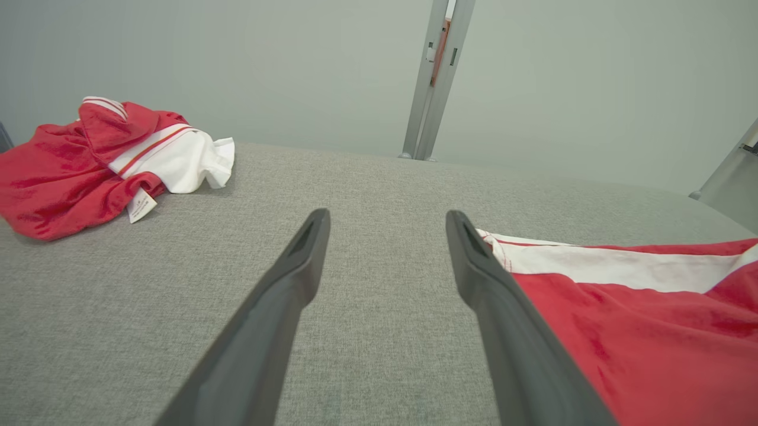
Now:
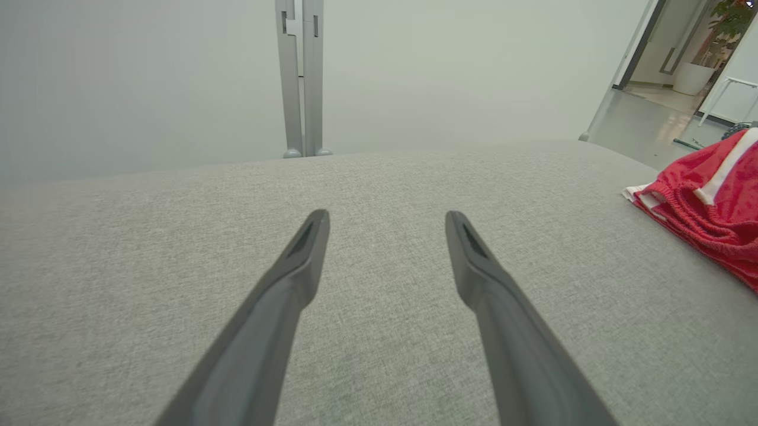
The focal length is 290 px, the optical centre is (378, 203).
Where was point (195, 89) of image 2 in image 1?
[347, 93]
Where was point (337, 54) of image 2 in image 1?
[464, 81]
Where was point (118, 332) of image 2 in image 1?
[346, 241]
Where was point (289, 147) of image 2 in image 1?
[403, 150]
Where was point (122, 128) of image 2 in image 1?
[288, 114]
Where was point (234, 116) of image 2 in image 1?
[369, 119]
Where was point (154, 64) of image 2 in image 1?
[325, 71]
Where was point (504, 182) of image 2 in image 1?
[605, 215]
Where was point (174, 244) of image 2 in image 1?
[366, 201]
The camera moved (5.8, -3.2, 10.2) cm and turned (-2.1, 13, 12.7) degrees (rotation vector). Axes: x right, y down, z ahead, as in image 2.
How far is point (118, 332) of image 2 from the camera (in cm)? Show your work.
In image 1: (346, 241)
Lens distortion: too large to triangulate
Depth ~ 14.4 cm
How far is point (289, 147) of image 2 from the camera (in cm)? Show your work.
In image 1: (403, 150)
Lens distortion: small
Without the rotation = (403, 150) rotated by (2.1, -13, -12.7) degrees = (324, 141)
Parallax in x = 324 - 289 = 35 px
Pixels from centre = 324 - 378 = -54 px
Depth = (focal length * move right - pixels from centre * move ahead) / parallax = (290 * 5.8 - (-54) * 10.2) / 35 = (1682 - (-550.8)) / 35 = 2232.8 / 35 = 63.8 cm
